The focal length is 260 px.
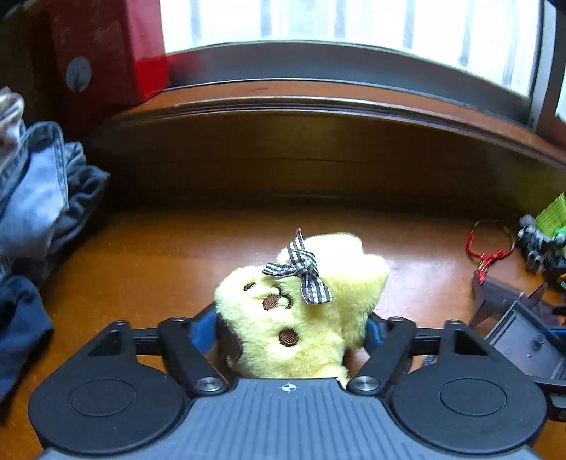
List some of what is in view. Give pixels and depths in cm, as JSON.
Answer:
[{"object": "yellow plush toy", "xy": [300, 304], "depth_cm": 10.9}, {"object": "bench", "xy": [141, 247], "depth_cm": 21.4}]

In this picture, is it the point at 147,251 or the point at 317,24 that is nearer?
the point at 147,251

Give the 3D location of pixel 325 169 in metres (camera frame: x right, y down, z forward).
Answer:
(0.033, -0.068, 0.243)

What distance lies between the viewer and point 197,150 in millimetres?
236

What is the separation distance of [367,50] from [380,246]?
262 millimetres

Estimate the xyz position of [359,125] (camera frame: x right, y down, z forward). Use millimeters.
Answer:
(61, -102, 212)

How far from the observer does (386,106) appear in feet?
0.692

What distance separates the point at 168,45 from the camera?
34.1 centimetres

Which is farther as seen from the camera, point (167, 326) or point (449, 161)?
point (449, 161)

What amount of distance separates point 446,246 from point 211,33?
1.540 feet

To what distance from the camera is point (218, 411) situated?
0.155 ft

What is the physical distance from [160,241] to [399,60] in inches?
14.26

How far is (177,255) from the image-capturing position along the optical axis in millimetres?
208

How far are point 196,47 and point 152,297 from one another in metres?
0.329

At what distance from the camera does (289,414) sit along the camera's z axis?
4.8 cm

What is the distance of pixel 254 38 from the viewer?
1.127ft

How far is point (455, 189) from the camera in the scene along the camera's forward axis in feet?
0.792

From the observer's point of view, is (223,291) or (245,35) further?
(245,35)
